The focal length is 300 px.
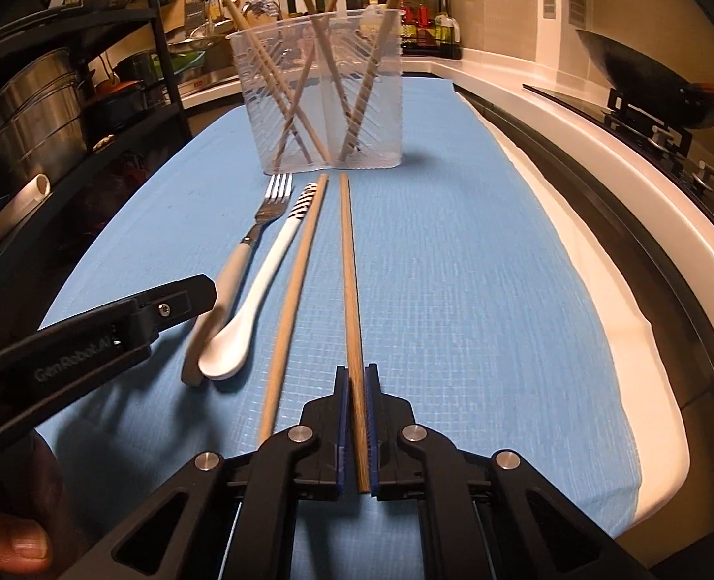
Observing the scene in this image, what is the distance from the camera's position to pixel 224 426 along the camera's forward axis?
0.116m

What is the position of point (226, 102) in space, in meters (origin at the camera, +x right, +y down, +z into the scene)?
(-0.416, -0.610, 0.770)

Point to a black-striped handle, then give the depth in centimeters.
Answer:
[258,295], 16.1 centimeters

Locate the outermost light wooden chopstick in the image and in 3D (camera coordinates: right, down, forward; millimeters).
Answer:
(350,276), at (-4, -8, 172)

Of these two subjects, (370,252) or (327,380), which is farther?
(370,252)

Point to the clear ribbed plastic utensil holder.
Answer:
(326, 94)

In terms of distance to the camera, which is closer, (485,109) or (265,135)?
(265,135)

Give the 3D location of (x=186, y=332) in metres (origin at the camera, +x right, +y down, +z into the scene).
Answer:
(-0.099, 0.024, 0.154)

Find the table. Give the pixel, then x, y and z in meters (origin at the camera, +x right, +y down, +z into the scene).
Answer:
[454, 276], at (0.056, -0.008, 0.167)

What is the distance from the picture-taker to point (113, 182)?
0.568 m

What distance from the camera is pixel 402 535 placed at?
0.082 metres

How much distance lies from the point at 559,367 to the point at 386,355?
0.088 metres

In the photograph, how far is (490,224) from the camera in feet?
0.655

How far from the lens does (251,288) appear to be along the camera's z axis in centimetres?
17.4

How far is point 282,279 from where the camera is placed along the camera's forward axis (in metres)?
0.176

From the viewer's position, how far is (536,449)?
9.7 cm

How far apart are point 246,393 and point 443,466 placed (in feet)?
0.318

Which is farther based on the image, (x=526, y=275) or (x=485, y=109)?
(x=485, y=109)

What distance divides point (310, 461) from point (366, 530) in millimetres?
49

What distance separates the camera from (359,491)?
9.4cm

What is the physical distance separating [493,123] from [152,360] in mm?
580
